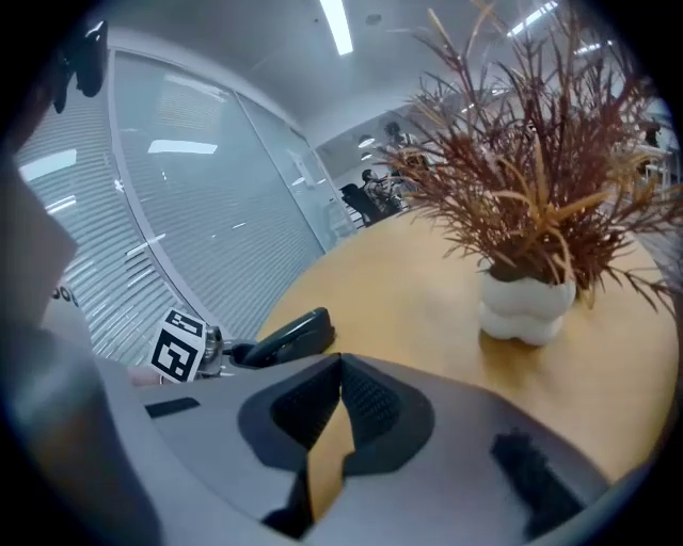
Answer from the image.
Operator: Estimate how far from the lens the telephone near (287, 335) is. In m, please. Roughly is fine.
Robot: approx. 0.22 meters
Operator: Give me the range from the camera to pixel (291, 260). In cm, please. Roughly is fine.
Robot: approx. 95 centimeters
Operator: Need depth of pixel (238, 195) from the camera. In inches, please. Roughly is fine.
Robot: approx. 27 inches
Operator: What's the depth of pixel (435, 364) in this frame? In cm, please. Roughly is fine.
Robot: approx. 16 centimeters
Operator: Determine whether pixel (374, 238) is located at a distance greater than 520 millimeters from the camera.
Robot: yes
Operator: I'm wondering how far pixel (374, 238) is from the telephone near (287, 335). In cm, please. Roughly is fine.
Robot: approx. 54 centimeters
